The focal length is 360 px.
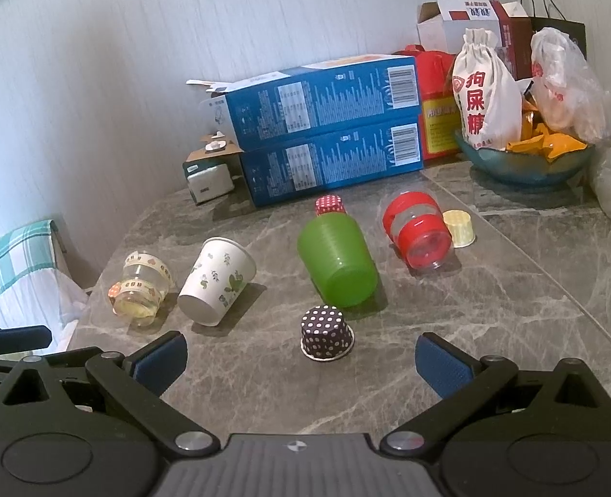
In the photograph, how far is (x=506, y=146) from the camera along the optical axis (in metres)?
0.40

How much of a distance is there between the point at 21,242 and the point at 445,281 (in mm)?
935

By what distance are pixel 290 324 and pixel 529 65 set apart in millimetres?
813

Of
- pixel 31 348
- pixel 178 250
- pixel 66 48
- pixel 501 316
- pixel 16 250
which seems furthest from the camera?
pixel 16 250

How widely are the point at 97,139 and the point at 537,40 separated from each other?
2.916 feet

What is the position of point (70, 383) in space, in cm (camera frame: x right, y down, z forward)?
(-6.0, 3.4, 7.3)

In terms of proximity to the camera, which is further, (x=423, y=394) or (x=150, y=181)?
(x=150, y=181)

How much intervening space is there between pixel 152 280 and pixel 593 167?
0.61m

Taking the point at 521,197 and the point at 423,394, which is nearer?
the point at 423,394

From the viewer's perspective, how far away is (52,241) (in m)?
0.73

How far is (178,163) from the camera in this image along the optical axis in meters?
0.79

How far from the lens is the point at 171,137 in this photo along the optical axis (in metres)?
0.75

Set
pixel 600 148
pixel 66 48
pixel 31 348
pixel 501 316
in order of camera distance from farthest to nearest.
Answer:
1. pixel 66 48
2. pixel 600 148
3. pixel 501 316
4. pixel 31 348

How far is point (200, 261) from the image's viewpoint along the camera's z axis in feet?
1.22

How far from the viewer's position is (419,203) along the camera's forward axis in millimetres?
366

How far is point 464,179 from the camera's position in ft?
1.75

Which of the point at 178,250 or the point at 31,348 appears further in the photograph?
the point at 178,250

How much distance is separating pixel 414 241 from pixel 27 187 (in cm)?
93.3

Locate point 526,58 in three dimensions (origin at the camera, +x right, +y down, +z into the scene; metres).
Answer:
(0.526, -0.451, 0.648)

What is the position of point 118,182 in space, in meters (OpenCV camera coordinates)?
(-0.454, -0.160, 0.779)

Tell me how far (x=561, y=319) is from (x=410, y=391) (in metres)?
0.16

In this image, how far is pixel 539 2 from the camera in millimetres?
629

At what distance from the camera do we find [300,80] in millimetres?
500
